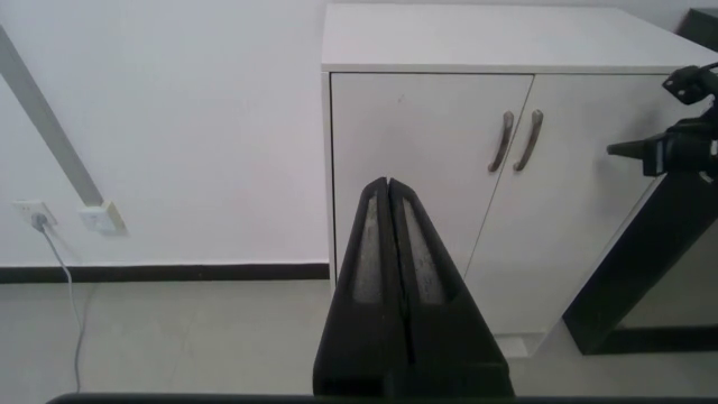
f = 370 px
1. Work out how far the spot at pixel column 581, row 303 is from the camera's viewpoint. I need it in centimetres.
104.2 cm
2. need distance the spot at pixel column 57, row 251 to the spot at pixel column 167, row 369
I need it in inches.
19.3 in
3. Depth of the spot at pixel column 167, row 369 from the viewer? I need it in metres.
1.008 m
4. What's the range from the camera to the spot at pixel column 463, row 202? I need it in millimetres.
633 mm
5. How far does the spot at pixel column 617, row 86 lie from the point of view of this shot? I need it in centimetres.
50.6 cm
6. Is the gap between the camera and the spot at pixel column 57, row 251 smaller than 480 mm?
no
